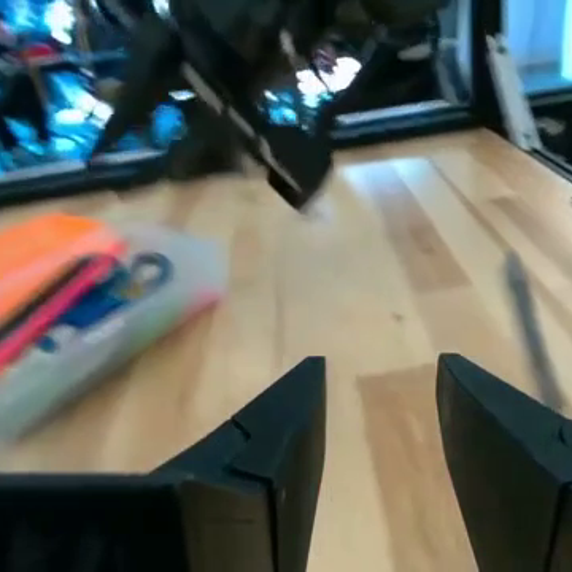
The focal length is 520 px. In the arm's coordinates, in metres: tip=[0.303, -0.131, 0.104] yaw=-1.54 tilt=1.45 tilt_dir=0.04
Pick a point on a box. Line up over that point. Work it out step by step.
Box: pixel (16, 326)
Spot straight below the gripper: below the image
Error right in the image ≈ -0.224 m
Error up in the image ≈ 0.189 m
Image right, in the arm's axes = (cos(yaw), sin(yaw)) = (cos(-1.54), sin(-1.54)) = (0.031, -1.000)
Image up, in the arm's axes = (-sin(yaw), cos(yaw)) = (1.000, 0.031)
Move = error right × image right + error up × image up = -0.224 × (0.031, -1.000) + 0.189 × (1.000, 0.031) = (0.182, 0.230) m
Target = tip + move = (0.303, -0.131) + (0.182, 0.230) = (0.485, 0.099) m
Length of the move = √(0.182² + 0.230²) = 0.293 m
Lined up already (within 0.02 m)? 0.293 ≥ 0.02, so no
